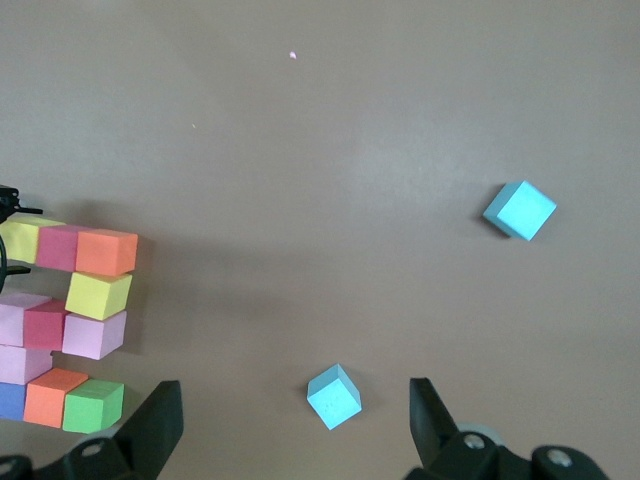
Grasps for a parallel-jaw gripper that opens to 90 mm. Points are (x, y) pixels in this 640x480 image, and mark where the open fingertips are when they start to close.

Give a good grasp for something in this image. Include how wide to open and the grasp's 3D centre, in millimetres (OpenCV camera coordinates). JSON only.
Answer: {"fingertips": [[520, 241], [522, 179]], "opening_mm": 90, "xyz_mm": [290, -45, 560]}

